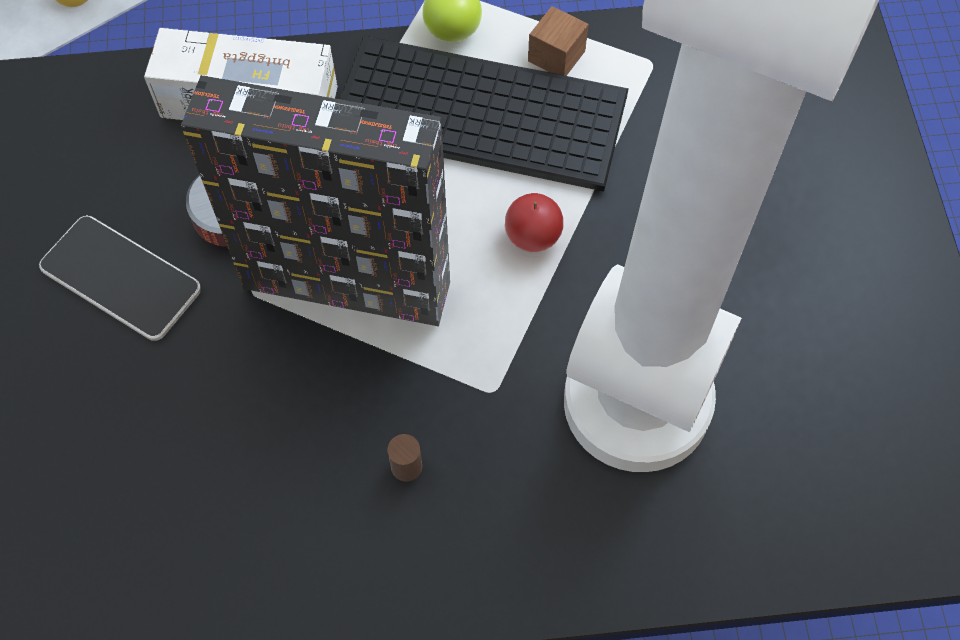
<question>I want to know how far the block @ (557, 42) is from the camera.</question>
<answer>1.289 metres</answer>
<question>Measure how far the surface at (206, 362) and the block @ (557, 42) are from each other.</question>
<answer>0.501 metres</answer>
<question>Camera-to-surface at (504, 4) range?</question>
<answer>2.203 metres</answer>
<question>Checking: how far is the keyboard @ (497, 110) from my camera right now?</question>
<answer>1.286 metres</answer>
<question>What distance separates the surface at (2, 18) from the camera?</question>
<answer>2.187 metres</answer>
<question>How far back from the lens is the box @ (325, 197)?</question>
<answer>1.012 metres</answer>
